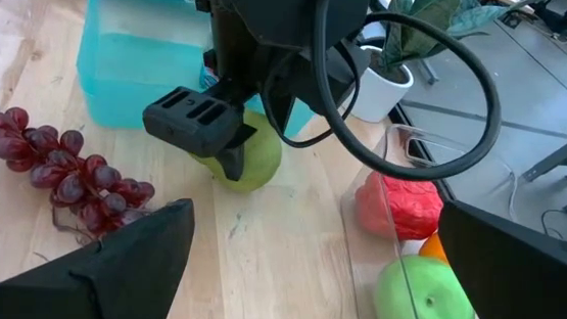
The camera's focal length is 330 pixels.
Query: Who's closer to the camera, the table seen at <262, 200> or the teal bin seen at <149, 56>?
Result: Comparing the table seen at <262, 200> and the teal bin seen at <149, 56>, the smaller distance from the camera belongs to the table.
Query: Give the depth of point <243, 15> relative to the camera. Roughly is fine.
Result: The range from the camera to point <243, 15> is 13 centimeters.
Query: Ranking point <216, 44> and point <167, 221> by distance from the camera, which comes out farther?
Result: In terms of distance to the camera, between point <216, 44> and point <167, 221> the larger belongs to point <216, 44>.
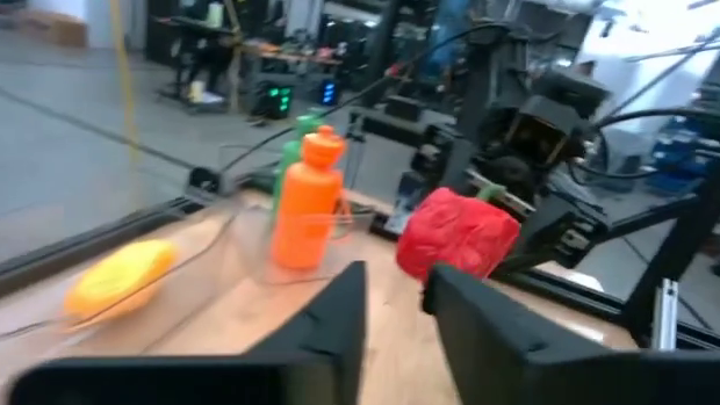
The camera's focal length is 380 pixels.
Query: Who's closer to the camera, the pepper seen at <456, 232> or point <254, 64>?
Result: Comparing the pepper seen at <456, 232> and point <254, 64>, the smaller distance from the camera belongs to the pepper seen at <456, 232>.
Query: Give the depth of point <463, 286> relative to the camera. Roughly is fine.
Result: The range from the camera to point <463, 286> is 9 centimeters.
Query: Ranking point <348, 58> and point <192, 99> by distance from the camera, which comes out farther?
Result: In terms of distance to the camera, between point <348, 58> and point <192, 99> the larger belongs to point <348, 58>.
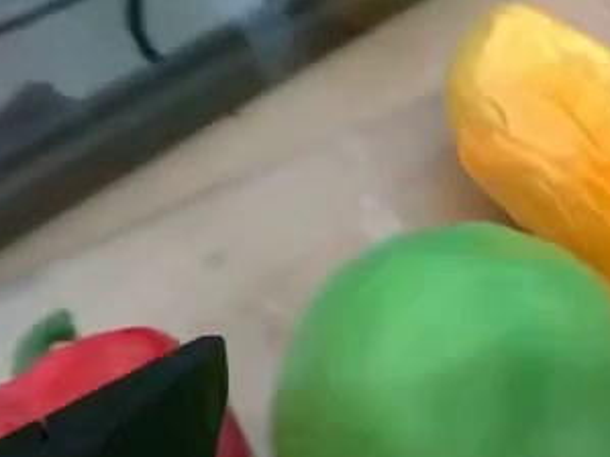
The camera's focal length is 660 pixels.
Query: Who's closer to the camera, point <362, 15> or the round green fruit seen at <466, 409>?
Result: Comparing point <362, 15> and the round green fruit seen at <466, 409>, the smaller distance from the camera belongs to the round green fruit seen at <466, 409>.
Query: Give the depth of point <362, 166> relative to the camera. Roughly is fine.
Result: The range from the camera to point <362, 166> is 22 centimeters.
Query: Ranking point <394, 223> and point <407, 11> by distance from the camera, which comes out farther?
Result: In terms of distance to the camera, between point <394, 223> and point <407, 11> the larger belongs to point <407, 11>.
